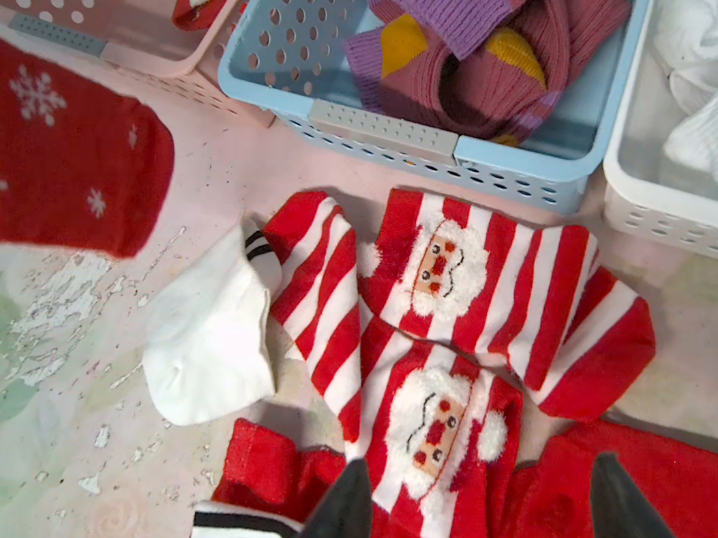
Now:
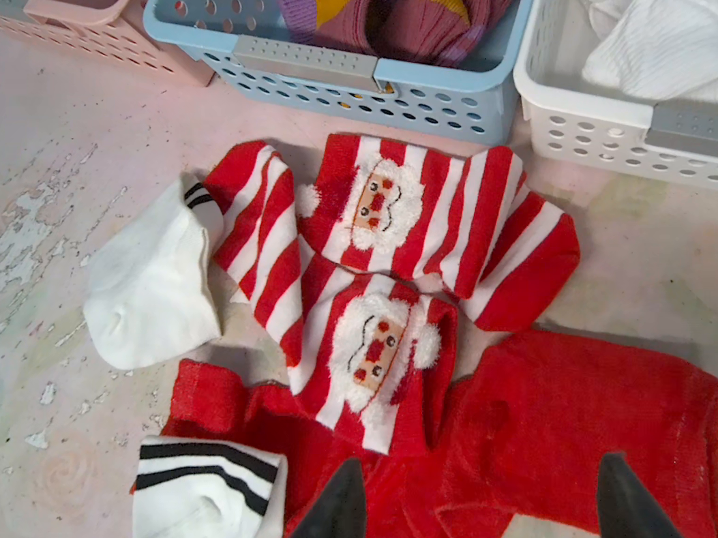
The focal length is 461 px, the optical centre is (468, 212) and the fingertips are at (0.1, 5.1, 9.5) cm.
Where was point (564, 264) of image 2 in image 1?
[638, 355]
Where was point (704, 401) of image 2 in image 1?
out of view
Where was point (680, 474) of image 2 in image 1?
out of view
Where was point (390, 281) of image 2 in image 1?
[451, 354]
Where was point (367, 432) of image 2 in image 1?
[426, 522]
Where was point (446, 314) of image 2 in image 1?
[512, 400]
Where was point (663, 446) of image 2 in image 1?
out of view
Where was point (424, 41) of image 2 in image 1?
[498, 105]
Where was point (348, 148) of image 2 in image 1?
[410, 205]
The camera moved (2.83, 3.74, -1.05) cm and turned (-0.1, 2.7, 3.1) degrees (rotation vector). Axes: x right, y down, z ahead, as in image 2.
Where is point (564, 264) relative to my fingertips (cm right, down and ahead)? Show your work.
Same point in image 1: (638, 355)
Lens distortion: small, but non-square pixels can throw off triangulation
Estimated depth ≈ 25.4 cm
Right of the camera ≈ 5.3 cm
Down from the camera ≈ 2.7 cm
From the fingertips = (right, down, depth) - fingertips = (5.3, 2.7, 25.4) - (0.1, 5.1, 9.5) = (5.2, -2.4, 15.9) cm
Between the fingers? no
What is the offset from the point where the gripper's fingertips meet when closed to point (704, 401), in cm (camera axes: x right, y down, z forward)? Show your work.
Same point in image 1: out of view, so can't triangulate
Estimated depth ≈ 22.0 cm
Right of the camera ≈ 11.2 cm
Down from the camera ≈ 8.4 cm
From the fingertips = (right, down, depth) - fingertips = (11.2, 8.4, 22.0) - (0.1, 5.1, 9.5) = (11.1, 3.3, 12.5) cm
Between the fingers? no
